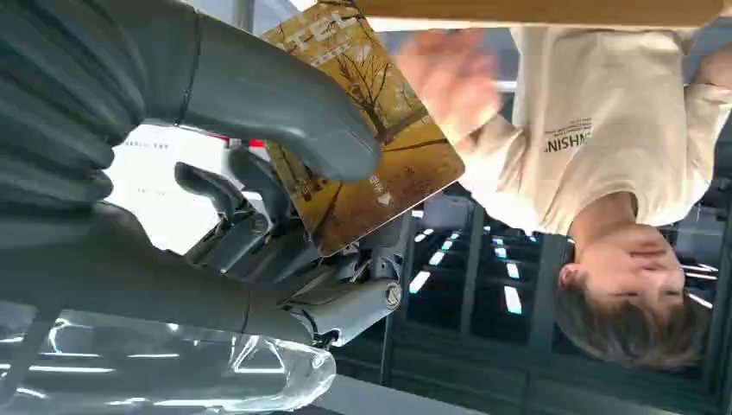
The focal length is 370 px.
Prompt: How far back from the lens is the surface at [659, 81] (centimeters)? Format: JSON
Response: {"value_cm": 66.3}

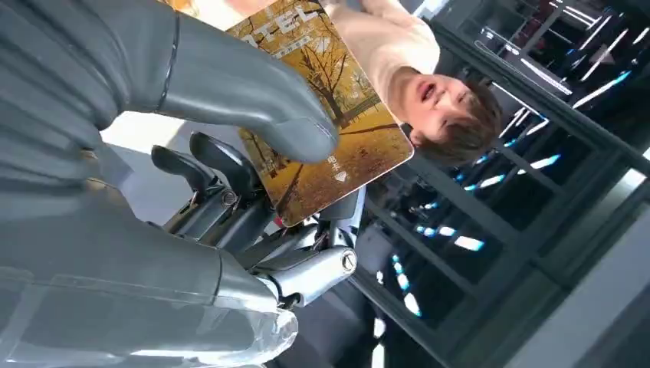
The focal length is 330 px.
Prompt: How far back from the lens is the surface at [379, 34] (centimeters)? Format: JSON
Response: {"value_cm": 88.1}

